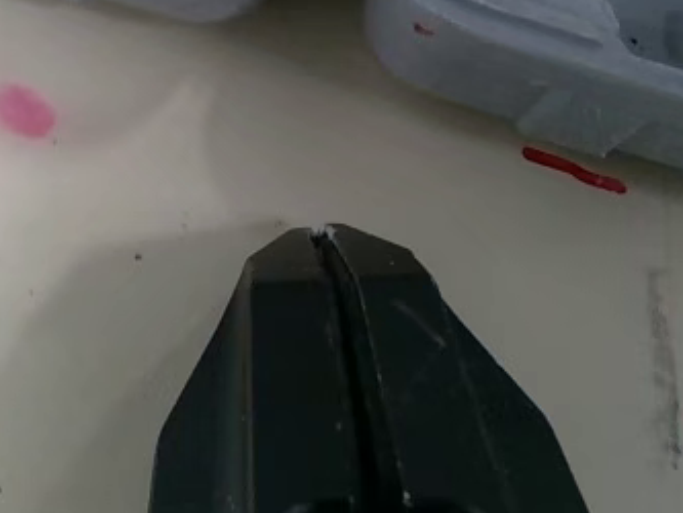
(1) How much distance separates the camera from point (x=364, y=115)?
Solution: Roughly 4.4 inches.
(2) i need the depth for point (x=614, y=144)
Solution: Roughly 4.3 inches.
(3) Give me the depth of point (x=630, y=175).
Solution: Roughly 4.7 inches.
